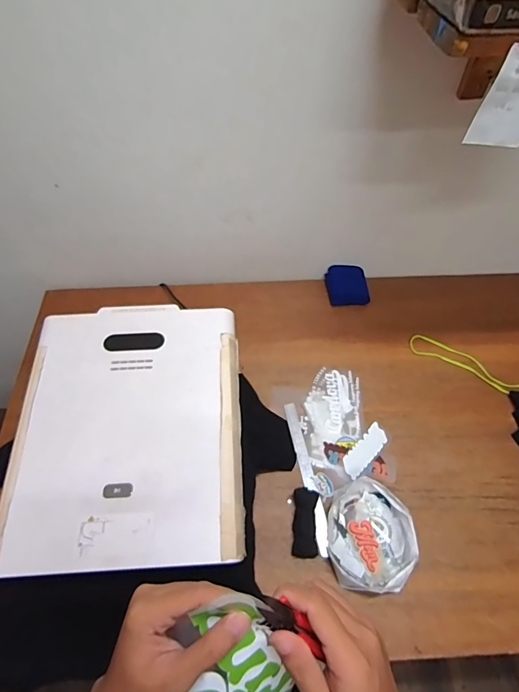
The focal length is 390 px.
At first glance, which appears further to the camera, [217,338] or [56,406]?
[217,338]

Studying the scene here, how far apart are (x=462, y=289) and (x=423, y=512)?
0.689 m

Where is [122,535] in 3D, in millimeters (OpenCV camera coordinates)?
(-219, 303, 595)

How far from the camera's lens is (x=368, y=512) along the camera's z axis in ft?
2.499

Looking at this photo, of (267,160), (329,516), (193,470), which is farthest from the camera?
(267,160)

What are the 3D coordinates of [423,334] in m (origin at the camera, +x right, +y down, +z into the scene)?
(0.434, -0.025, 1.045)

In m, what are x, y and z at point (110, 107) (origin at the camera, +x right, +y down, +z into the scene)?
(-0.286, -0.454, 0.789)

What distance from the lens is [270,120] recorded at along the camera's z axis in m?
0.882

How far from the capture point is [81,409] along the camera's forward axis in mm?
708

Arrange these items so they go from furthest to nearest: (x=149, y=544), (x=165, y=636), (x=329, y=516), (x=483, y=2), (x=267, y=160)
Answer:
(x=267, y=160), (x=329, y=516), (x=149, y=544), (x=483, y=2), (x=165, y=636)

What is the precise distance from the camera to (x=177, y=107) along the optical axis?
2.723ft

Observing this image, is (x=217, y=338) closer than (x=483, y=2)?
No

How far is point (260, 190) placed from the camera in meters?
0.988

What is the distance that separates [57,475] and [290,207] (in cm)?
80.1

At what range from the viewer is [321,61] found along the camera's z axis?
801 mm

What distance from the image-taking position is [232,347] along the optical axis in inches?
32.12

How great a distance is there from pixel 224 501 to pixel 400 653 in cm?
42.3

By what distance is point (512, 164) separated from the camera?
39.05 inches

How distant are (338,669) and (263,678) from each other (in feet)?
0.198

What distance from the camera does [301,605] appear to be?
0.847 ft

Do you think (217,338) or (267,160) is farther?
(267,160)

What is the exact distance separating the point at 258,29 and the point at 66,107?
0.380 m

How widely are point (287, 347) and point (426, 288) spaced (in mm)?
469
